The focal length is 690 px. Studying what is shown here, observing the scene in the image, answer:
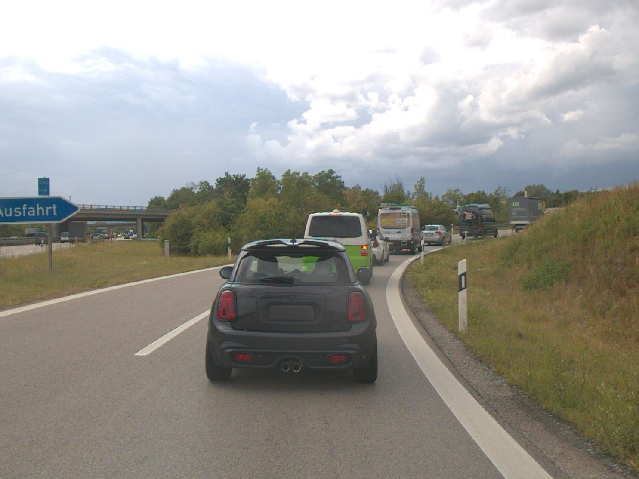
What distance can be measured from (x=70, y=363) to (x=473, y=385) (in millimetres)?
4529

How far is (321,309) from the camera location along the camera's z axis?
6.62 m

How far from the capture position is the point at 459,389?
22.4 ft

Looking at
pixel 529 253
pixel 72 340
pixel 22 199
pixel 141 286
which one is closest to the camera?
pixel 72 340

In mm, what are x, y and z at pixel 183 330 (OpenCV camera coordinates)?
(-2094, 1324, 10623)

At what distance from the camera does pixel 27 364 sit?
7839 mm

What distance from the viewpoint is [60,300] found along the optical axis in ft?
47.6

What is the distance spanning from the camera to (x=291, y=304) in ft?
21.7

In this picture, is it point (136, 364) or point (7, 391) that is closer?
point (7, 391)

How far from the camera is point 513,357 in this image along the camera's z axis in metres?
8.42

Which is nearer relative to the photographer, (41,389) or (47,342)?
(41,389)

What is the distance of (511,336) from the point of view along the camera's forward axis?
1016cm

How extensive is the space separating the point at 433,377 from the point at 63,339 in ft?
17.1

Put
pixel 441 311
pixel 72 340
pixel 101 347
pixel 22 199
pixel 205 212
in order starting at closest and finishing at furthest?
1. pixel 101 347
2. pixel 72 340
3. pixel 441 311
4. pixel 22 199
5. pixel 205 212

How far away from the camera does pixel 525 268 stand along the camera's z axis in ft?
75.0

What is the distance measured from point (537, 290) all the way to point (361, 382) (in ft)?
40.2

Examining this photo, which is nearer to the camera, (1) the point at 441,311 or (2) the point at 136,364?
(2) the point at 136,364

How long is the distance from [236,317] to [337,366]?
105 centimetres

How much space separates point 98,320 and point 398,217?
27.3 metres

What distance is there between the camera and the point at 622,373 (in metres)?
7.59

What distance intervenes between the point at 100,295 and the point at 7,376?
874 centimetres

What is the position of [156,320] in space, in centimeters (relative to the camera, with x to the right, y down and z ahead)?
(-272, 130, 1154)

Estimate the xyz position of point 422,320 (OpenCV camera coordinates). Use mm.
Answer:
(1773, 1343, 12115)
